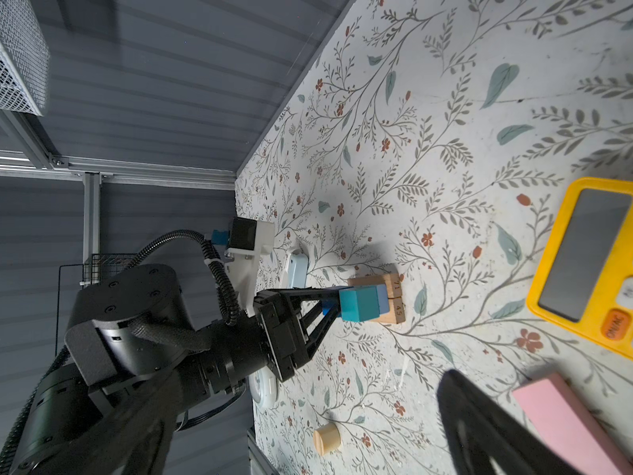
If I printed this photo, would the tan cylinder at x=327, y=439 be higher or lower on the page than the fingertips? lower
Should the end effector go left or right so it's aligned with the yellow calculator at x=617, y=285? right
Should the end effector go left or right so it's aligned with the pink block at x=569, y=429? right
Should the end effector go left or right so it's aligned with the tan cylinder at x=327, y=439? right
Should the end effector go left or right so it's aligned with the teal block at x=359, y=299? right
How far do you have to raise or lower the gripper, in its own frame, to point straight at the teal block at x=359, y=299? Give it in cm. down by 8.9cm
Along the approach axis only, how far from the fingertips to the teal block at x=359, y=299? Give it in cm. roughly 14.7cm
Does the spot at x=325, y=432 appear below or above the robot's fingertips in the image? below
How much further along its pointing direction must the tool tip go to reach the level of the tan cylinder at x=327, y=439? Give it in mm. roughly 157mm
